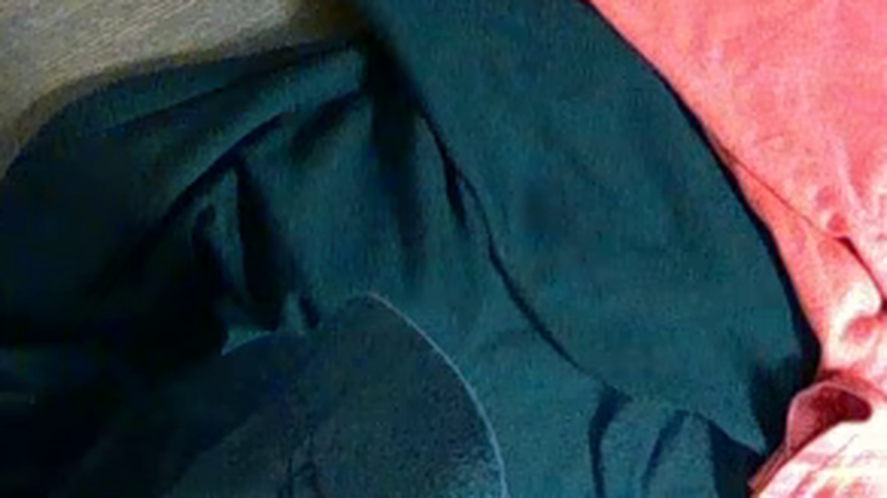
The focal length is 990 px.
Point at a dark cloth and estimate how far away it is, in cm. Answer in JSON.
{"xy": [460, 162], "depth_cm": 30.7}
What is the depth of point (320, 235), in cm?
29.2
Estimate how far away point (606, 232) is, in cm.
32.2
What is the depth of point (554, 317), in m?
0.335
